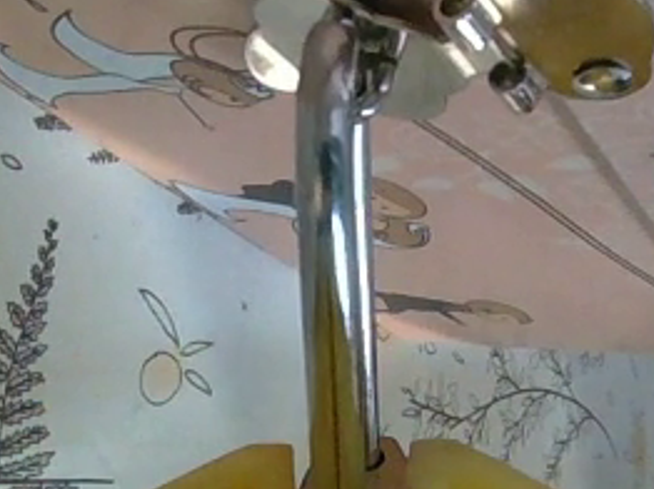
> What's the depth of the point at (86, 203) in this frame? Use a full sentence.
Along the camera's viewing axis, the point at (86, 203) is 13.4 centimetres out.
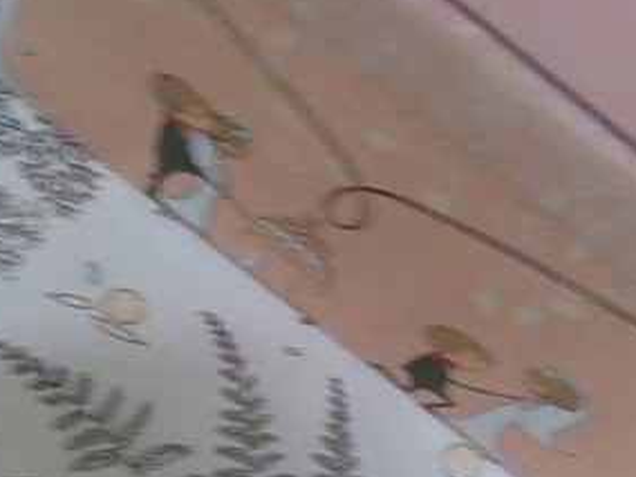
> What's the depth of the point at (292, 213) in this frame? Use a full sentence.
Along the camera's viewing axis, the point at (292, 213) is 15.0 centimetres out.
